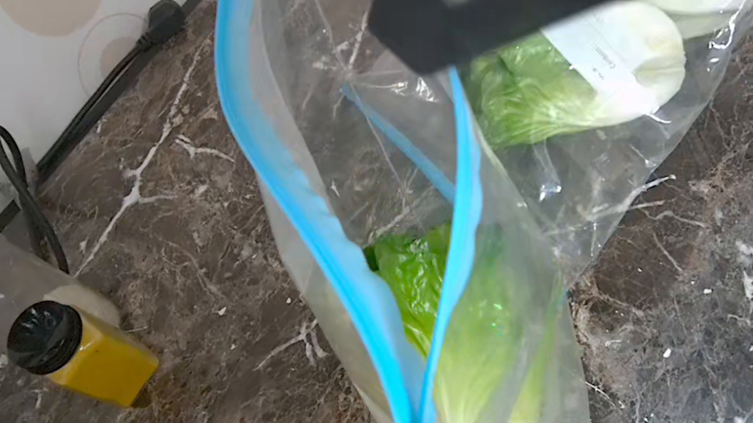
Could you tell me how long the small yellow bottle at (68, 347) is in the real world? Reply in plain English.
The physical length of the small yellow bottle at (68, 347) comes to roughly 103 mm.

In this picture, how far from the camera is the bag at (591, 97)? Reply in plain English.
From where the picture was taken, the bag at (591, 97) is about 429 mm away.

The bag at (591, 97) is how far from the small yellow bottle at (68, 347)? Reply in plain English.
The Euclidean distance from the small yellow bottle at (68, 347) to the bag at (591, 97) measures 401 mm.

